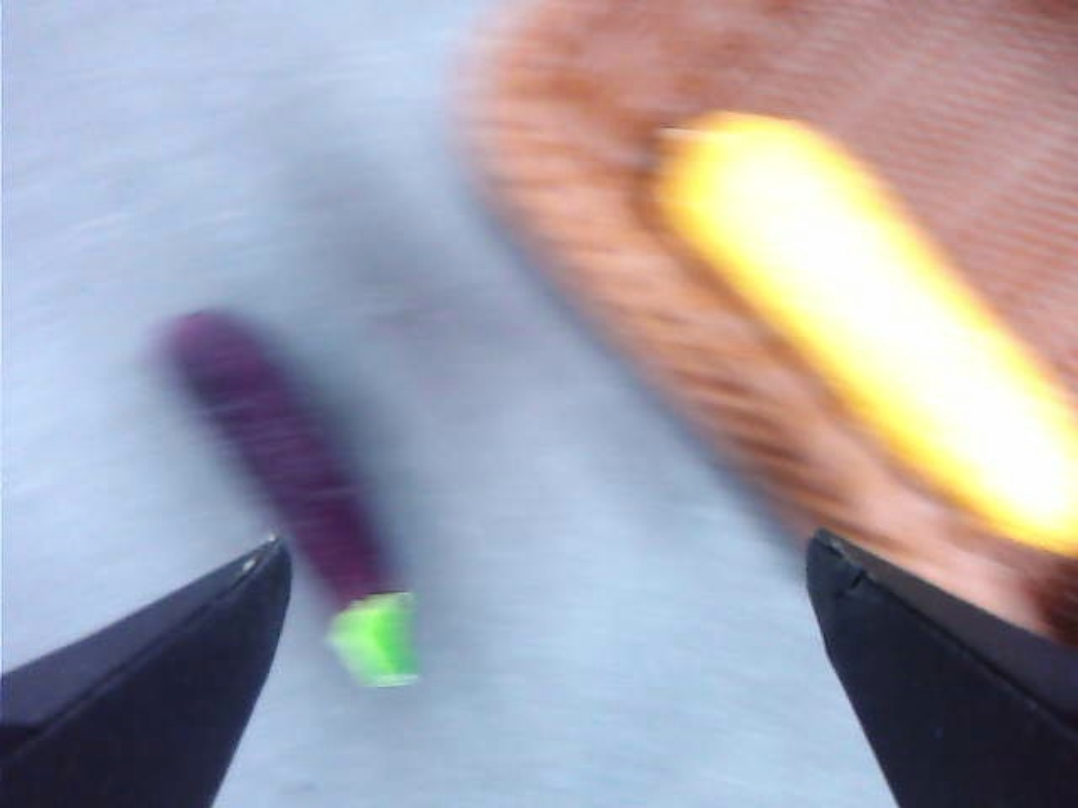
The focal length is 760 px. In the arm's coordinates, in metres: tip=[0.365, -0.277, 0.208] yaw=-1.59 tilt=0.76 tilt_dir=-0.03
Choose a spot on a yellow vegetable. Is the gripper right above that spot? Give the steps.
Yellow vegetable: at (861, 354)
Going straight down, the gripper lands at: (549, 658)
Gap right in the picture ≈ 0.120 m
Gap up in the picture ≈ 0.103 m
Picture right, in the arm's axes = (cos(yaw), sin(yaw)) = (cos(-1.59), sin(-1.59)) = (-0.019, -1.000)
Picture up, in the arm's axes = (-sin(yaw), cos(yaw)) = (1.000, -0.019)
Move = gap right × picture right + gap up × picture up = 0.120 × (-0.019, -1.000) + 0.103 × (1.000, -0.019) = (0.101, -0.122) m
Goal = tip + move = (0.365, -0.277) + (0.101, -0.122) = (0.466, -0.399) m
Distance to move = √(0.101² + (-0.122)²) = 0.158 m
Lined up (within 0.02 m)? 0.158 ≥ 0.02, so no
